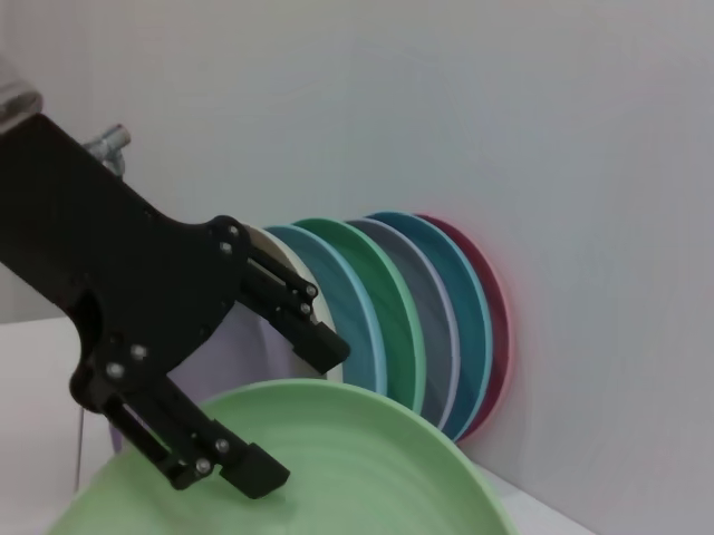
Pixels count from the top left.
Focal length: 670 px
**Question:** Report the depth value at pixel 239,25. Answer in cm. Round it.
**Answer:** 70 centimeters

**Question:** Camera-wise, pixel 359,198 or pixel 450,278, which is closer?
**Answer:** Pixel 450,278

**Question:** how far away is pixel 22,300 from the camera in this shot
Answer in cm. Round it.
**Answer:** 112 centimeters

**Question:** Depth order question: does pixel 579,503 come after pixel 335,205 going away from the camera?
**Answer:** No

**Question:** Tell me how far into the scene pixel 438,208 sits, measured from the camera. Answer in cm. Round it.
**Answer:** 57 centimeters

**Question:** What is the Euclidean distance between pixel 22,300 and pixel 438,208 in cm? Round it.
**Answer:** 84 centimeters

